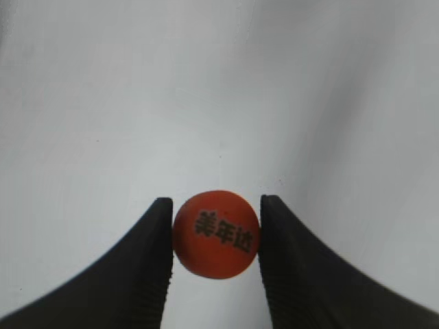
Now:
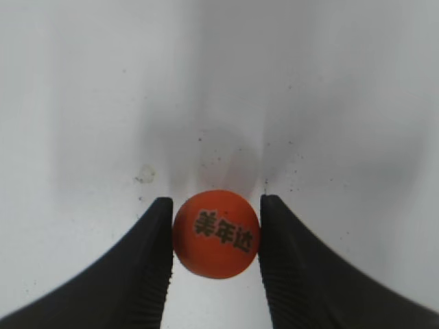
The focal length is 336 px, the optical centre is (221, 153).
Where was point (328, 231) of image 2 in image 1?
[308, 208]
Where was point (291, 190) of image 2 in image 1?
[296, 183]
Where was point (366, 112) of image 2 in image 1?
[343, 157]
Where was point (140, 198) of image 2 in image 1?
[223, 164]
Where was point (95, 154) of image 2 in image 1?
[211, 137]
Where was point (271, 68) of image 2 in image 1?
[306, 124]
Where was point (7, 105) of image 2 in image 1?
[179, 101]
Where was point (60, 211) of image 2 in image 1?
[182, 158]
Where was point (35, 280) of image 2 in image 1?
[154, 189]
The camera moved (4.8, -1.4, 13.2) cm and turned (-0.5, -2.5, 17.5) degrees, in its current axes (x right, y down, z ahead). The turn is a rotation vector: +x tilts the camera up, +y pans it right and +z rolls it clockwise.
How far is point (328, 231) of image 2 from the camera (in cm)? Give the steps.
Match in image 1: (308, 208)
Lens distortion: small
Without the rotation = (308, 208) rotated by (0.5, 2.5, -17.5) degrees = (336, 174)
Disparity in y = 174 - 231 = -57 px
Pixels from centre = 174 - 153 = 21 px
Depth = (focal length * move down - pixels from centre * move ahead) / disparity = (336 * (-1.4) - 21 * 13.2) / (-57) = (-470.4 - 277.2) / (-57) = -747.6 / (-57) = 13.1 cm
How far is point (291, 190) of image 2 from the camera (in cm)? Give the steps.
Match in image 1: (296, 183)
Lens distortion: small
Without the rotation = (296, 183) rotated by (0.5, 2.5, -17.5) degrees = (316, 154)
Disparity in y = 154 - 190 = -36 px
Pixels from centre = 154 - 153 = 1 px
Depth = (focal length * move down - pixels from centre * move ahead) / disparity = (336 * (-1.4) - 1 * 13.2) / (-36) = (-470.4 - 13.2) / (-36) = -483.6 / (-36) = 13.4 cm
